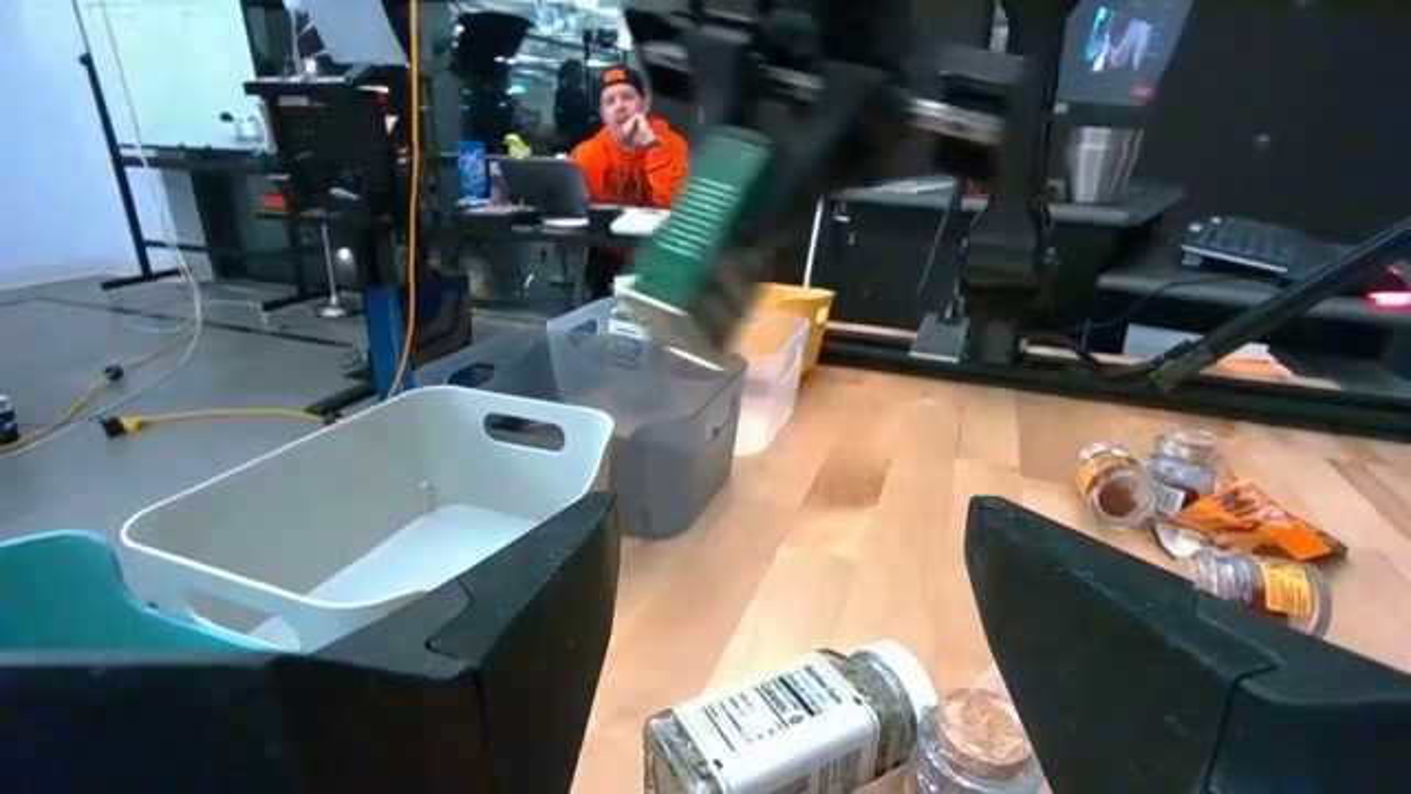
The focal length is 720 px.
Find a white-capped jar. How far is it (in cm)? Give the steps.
Position in the image: (799, 711)
Opposite edges: (651, 717), (927, 717)
Apparent size = 927 - 651 = 276 px
True size ≈ 10.3 cm
Distance = focal length × true size / apparent size = 720 × 10.3 / 276 = 26.9 cm
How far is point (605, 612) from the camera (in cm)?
9.6
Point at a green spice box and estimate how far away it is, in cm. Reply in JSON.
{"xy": [702, 217], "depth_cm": 27.4}
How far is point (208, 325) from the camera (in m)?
3.676
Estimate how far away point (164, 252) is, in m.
3.994
